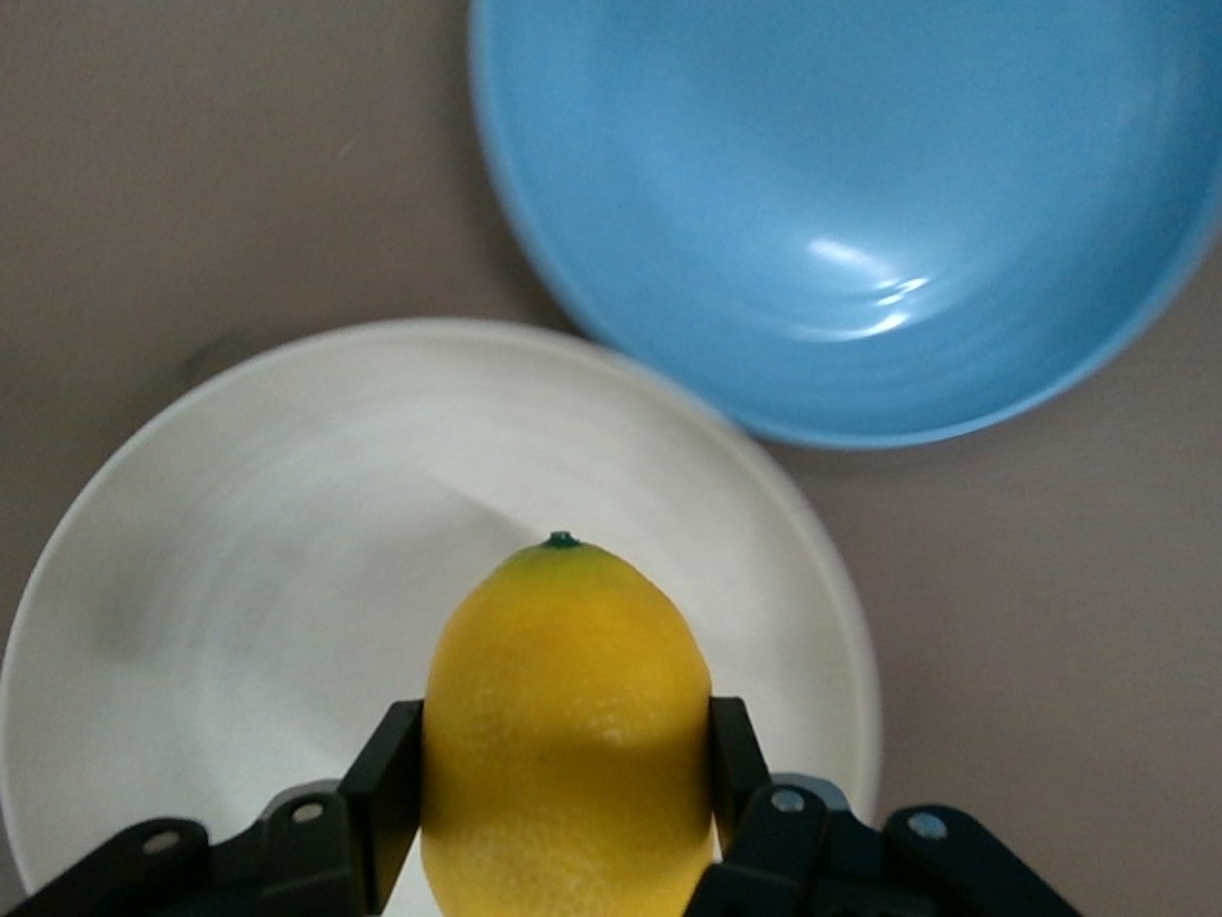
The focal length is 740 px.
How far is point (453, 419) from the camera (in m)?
0.19
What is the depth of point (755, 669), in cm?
20.0
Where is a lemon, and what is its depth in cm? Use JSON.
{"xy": [566, 803], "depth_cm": 12.6}
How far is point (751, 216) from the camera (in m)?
0.20
